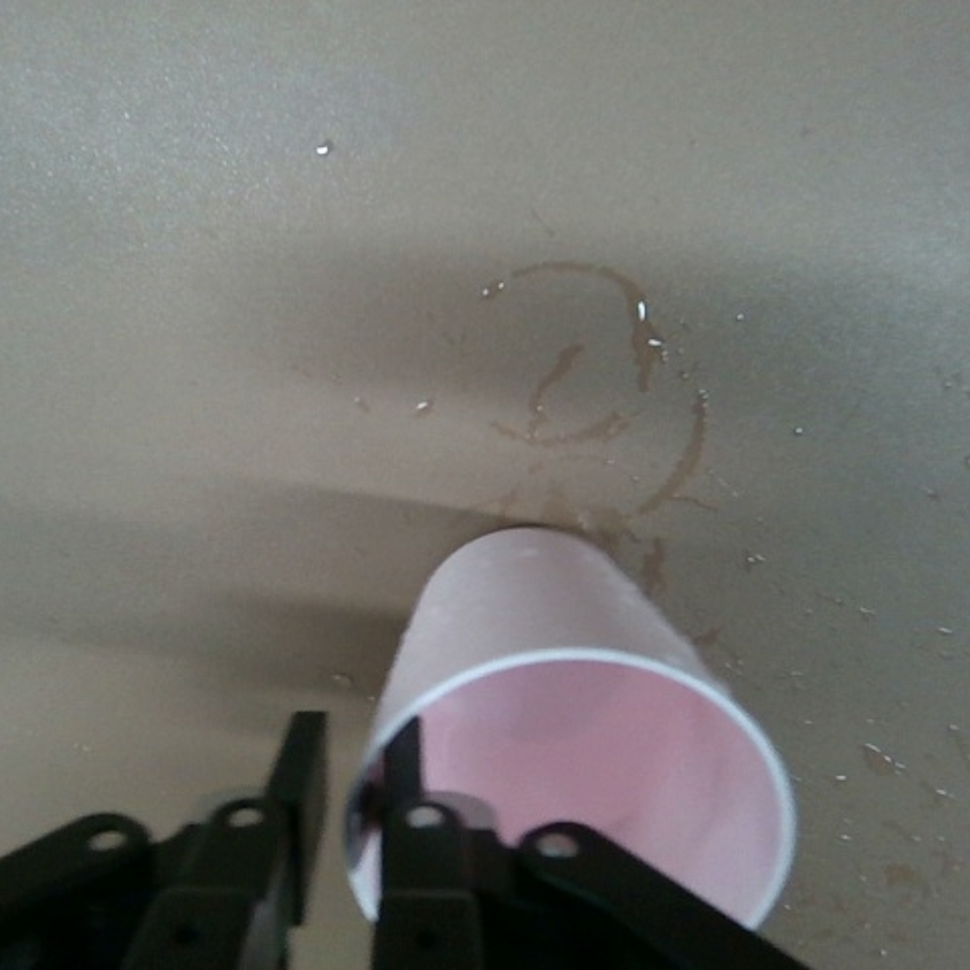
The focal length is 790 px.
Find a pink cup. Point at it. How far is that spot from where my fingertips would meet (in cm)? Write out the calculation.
Where the fingertips would meet: at (351, 789), depth ≈ 16.4 cm
Pink cup: at (566, 708), depth ≈ 20.6 cm
Ahead = object depth − fingertip depth = 20.6 − 16.4 = 4.2 cm
Right of the fingertips ≈ 5.4 cm
Down from the fingertips ≈ -0.6 cm
Total distance = √(ahead² + right² + down²) = √(4.2² + 5.4² + (-0.6)²) = 6.9 cm
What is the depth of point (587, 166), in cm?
17.9
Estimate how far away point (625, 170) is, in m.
0.179
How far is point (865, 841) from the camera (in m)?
0.236
